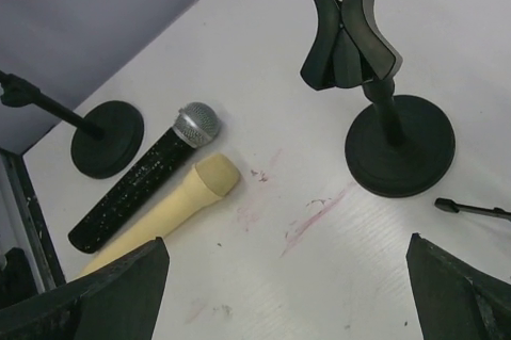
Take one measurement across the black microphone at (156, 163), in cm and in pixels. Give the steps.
Actual span ≈ 23.3 cm
Opposite edges: (74, 246), (211, 109)
Apparent span = √((211 − 74)² + (246 − 109)²) = 194 px
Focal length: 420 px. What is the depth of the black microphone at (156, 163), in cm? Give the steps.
Distance = focal length × actual span ÷ apparent span = 420 × 23.3 ÷ 194 = 50.4 cm
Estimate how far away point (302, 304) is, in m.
0.415
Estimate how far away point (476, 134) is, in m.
0.411
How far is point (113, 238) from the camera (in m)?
0.522
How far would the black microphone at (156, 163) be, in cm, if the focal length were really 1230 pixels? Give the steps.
Distance = focal length × actual span ÷ apparent span = 1230 × 23.3 ÷ 194 = 147.7 cm
